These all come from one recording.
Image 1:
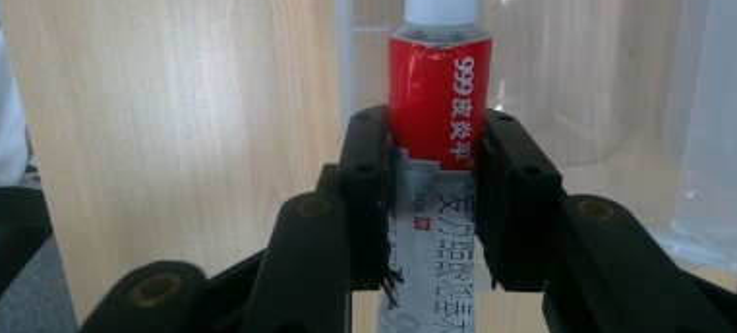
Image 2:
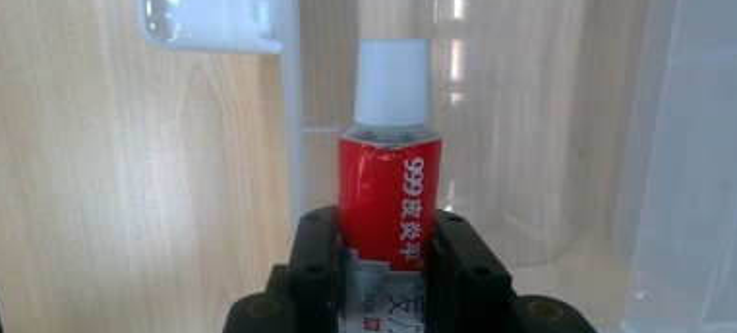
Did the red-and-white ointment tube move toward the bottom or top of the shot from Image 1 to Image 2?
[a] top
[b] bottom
b
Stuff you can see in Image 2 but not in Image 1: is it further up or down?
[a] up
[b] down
a
